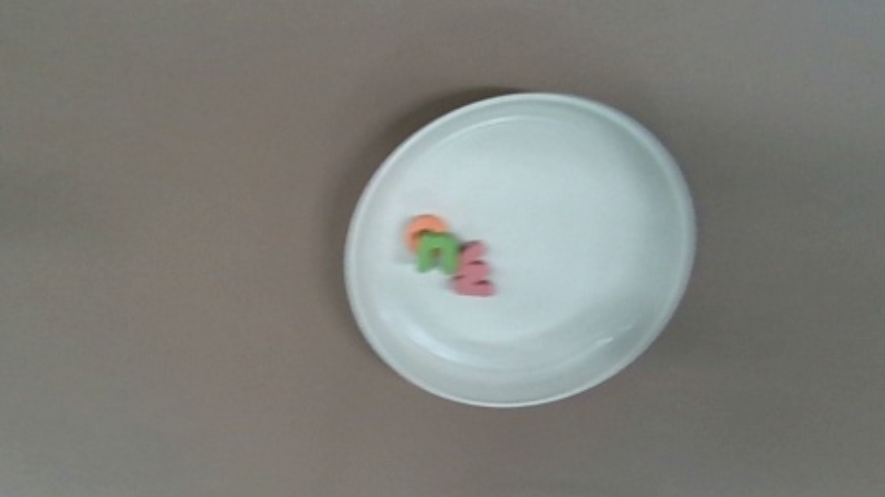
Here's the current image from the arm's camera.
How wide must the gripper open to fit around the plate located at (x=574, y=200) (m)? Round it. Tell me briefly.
Around 0.20 meters across.

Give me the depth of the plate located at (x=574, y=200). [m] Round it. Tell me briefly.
The camera is 0.43 meters from the plate located at (x=574, y=200).

